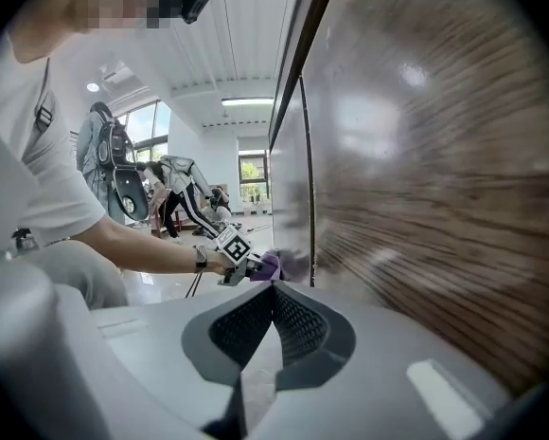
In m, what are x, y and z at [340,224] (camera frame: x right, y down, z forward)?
(0.050, 0.004, 0.103)

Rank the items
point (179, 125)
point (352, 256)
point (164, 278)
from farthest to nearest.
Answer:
point (179, 125), point (164, 278), point (352, 256)

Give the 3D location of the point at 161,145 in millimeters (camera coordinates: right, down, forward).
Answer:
(-4146, -2656, 3992)

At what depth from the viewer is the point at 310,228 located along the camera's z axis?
0.538 ft

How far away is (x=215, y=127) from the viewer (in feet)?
12.616

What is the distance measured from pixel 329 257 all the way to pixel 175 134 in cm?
562.6

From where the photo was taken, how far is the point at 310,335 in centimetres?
7.5

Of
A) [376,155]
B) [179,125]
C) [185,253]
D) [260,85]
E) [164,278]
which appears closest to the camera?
[376,155]

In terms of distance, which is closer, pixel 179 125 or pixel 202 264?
pixel 202 264

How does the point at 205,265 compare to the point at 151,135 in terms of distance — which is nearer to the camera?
the point at 205,265

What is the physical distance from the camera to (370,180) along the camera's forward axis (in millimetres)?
68

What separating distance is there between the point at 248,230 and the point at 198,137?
3.771 meters

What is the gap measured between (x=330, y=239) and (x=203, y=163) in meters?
4.896

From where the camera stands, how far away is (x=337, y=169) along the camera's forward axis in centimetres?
9.6

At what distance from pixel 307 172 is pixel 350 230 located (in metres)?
0.091

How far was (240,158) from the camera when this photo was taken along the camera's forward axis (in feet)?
14.194

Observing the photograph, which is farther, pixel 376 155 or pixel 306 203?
pixel 306 203

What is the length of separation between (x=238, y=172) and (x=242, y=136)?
46.83 inches

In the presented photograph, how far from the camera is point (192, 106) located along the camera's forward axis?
2627 mm

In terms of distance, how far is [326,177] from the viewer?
11.5 cm

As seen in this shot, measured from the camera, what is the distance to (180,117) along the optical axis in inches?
100.56

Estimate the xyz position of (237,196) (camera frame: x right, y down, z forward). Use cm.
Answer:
(-118.9, -73.2, 440.4)

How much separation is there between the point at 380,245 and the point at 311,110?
0.133m
